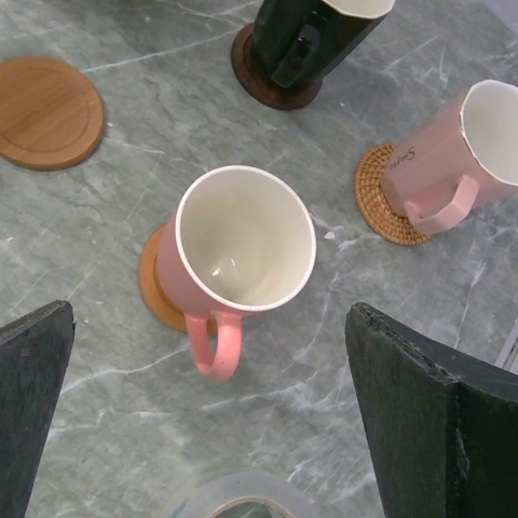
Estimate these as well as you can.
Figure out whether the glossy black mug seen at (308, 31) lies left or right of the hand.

right

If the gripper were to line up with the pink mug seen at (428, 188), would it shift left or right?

right

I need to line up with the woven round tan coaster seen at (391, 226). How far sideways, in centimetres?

right 15.2

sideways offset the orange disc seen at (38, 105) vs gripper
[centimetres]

left 13.3

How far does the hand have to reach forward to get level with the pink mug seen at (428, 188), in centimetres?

18.9

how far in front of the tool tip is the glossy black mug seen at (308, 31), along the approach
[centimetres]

24.1

